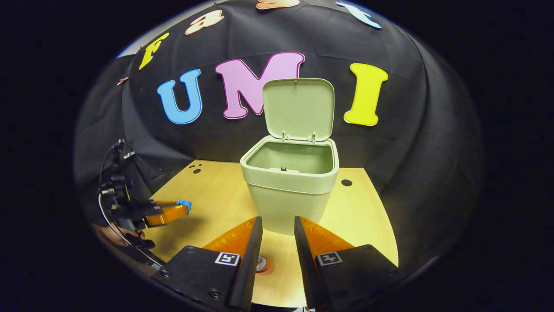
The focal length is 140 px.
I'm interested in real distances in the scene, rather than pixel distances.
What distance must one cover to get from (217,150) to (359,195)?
2.496 ft

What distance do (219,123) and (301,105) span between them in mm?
425

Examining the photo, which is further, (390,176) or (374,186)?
(374,186)

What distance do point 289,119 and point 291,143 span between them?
0.263ft

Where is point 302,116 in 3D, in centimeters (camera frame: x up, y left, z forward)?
(13.7, -6.8, 35.9)

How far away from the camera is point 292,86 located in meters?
0.316

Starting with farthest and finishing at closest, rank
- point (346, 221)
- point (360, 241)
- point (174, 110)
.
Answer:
point (174, 110)
point (346, 221)
point (360, 241)

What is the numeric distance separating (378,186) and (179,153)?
53.11 inches

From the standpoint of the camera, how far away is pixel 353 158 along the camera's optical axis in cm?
61.3

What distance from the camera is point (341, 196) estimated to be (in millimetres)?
497

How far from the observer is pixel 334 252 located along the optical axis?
0.213 feet

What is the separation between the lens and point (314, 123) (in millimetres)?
359

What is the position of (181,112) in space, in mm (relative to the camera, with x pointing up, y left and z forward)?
(275, 486, 537)

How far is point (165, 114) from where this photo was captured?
1.827 ft

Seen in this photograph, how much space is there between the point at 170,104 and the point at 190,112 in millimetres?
155

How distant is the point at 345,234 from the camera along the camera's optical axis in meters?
0.342

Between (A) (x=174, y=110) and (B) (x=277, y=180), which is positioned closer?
(B) (x=277, y=180)

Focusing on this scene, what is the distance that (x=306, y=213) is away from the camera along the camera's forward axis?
0.281 meters

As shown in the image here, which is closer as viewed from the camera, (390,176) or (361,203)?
(361,203)

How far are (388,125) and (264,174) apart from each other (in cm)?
57.6

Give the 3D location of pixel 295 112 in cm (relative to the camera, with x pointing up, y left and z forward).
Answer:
(14.8, -4.9, 36.0)

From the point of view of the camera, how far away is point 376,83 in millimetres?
340

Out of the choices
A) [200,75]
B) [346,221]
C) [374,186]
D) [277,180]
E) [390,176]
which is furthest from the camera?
[374,186]
